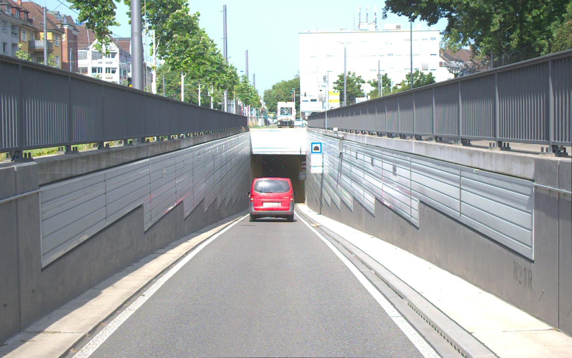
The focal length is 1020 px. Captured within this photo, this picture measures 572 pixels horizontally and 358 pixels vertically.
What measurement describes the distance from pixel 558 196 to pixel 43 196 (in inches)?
190

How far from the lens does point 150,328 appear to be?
9.87 m

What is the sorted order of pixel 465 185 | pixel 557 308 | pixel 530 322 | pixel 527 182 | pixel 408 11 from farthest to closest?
pixel 408 11
pixel 465 185
pixel 527 182
pixel 530 322
pixel 557 308

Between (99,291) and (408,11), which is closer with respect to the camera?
(99,291)

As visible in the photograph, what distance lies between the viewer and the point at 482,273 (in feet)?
42.8

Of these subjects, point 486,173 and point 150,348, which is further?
point 486,173

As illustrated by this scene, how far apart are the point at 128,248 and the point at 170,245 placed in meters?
5.52

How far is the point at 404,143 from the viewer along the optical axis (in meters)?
21.9

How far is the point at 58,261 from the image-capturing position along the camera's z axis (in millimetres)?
10509

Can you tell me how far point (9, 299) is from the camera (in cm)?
857

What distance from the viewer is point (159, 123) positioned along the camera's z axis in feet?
69.5

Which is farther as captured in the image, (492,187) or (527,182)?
(492,187)

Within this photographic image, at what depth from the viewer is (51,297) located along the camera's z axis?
10.2 metres

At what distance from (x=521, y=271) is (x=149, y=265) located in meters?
7.31

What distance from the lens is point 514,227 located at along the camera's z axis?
11251 millimetres

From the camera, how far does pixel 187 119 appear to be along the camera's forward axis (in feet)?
89.5

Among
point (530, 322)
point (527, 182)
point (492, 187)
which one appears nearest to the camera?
point (530, 322)

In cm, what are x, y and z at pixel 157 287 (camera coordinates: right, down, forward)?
(-169, 148, 1362)

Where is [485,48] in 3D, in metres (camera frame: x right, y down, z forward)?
(8.17, -5.13, 41.52)

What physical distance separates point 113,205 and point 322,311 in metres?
3.97

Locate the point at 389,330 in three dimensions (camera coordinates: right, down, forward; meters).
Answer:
(1.02, 1.49, 9.87)

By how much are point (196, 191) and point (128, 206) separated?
11679 mm

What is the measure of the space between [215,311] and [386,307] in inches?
77.5
